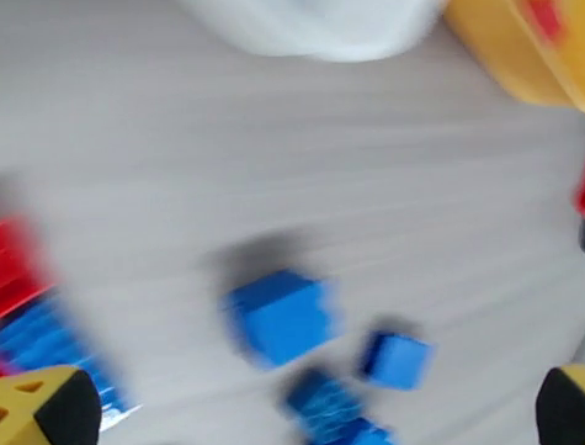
how far past the spot at pixel (47, 183) is the spot at pixel (182, 260), depth-wise
I need it in millimeters.

36

How far back from the lens is the spot at pixel (16, 22) in millimeters?

181

what depth is the spot at pixel (52, 67) at
I need it in millimeters.

193

